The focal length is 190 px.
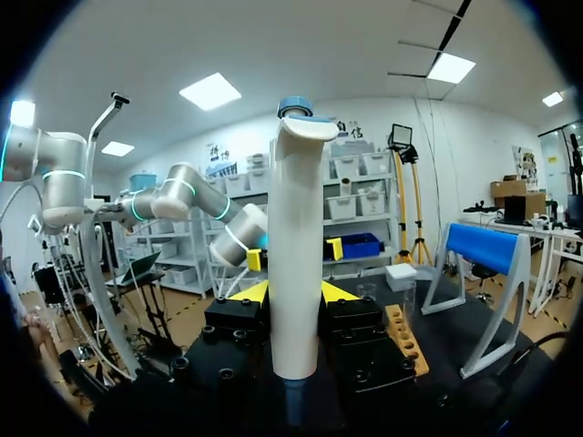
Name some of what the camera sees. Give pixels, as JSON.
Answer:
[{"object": "pipette", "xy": [296, 246]}]

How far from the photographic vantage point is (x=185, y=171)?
555 millimetres

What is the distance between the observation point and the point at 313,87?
211.0cm

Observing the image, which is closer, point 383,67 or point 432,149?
point 383,67

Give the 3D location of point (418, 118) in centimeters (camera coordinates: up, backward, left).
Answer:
(140.4, -218.2, -183.4)

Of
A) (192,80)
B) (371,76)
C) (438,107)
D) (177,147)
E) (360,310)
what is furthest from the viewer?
(177,147)

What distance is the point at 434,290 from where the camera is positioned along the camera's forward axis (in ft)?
1.348

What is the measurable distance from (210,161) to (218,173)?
0.884ft

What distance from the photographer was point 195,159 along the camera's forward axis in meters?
2.903

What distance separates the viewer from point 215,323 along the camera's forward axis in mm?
66

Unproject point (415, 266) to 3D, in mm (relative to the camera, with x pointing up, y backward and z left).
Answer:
(-243, -726, -547)

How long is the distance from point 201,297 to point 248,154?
222.6 cm

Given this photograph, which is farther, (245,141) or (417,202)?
(245,141)

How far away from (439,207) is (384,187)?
90.6cm

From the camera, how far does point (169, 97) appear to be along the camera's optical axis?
1.688 m

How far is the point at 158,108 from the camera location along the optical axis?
1808 millimetres

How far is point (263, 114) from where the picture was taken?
2653 millimetres

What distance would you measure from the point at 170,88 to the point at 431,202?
11.923ft
